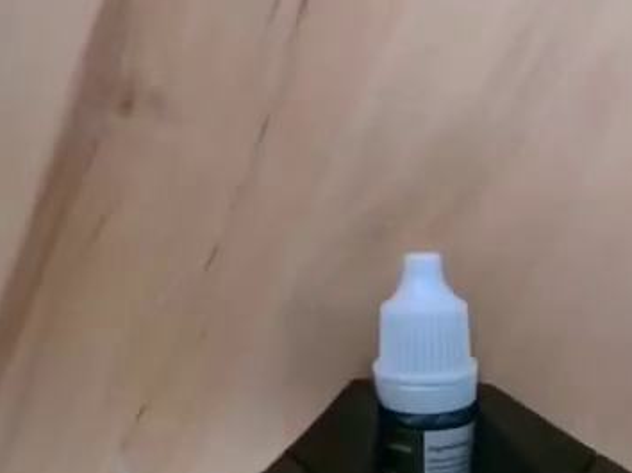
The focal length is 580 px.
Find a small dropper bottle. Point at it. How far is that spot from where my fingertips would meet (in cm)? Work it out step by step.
Where the fingertips would meet: pixel (426, 413), depth ≈ 11.0 cm
Small dropper bottle: pixel (425, 368), depth ≈ 9.1 cm
Forward = object depth - fingertip depth = 9.1 - 11.0 = -1.9 cm
Right of the fingertips ≈ -0.2 cm
Down from the fingertips ≈ -1.0 cm
Straight-line distance = √(forward² + right² + down²) = √((-1.9)² + (-0.2)² + (-1.0)²) = 2.2 cm
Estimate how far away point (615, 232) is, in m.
0.104
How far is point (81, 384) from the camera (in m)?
0.111
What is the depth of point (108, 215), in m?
0.104
